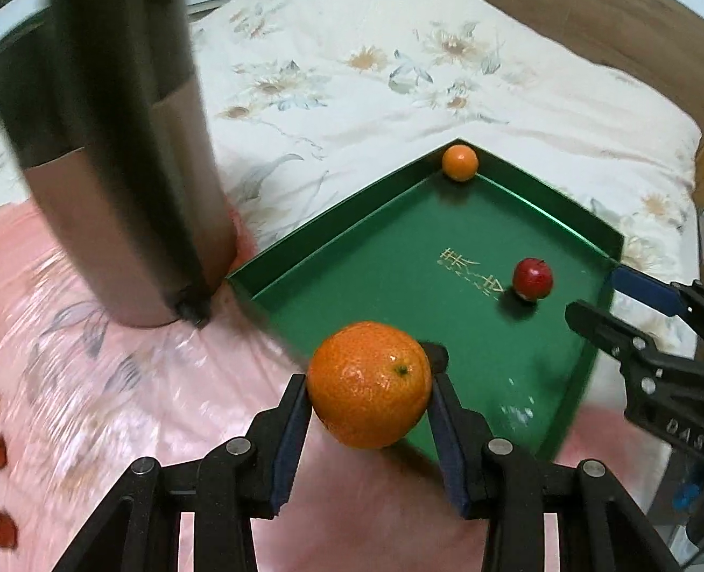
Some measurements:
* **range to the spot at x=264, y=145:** 33.9 cm
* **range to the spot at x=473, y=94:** 46.4 cm
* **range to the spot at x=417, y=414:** 10.1 cm
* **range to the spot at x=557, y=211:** 30.0 cm
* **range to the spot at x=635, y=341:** 10.7 cm
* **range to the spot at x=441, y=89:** 46.6 cm
